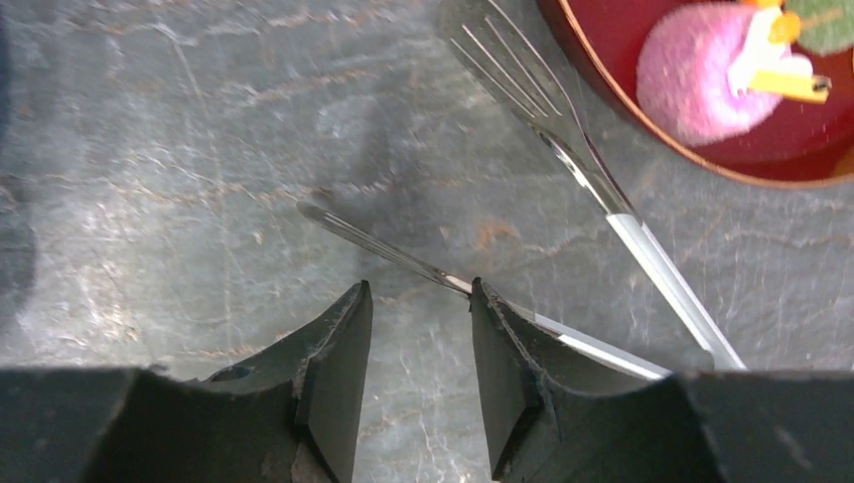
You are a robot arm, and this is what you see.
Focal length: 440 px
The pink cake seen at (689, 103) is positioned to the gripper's right.
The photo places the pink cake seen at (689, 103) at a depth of 167 mm.
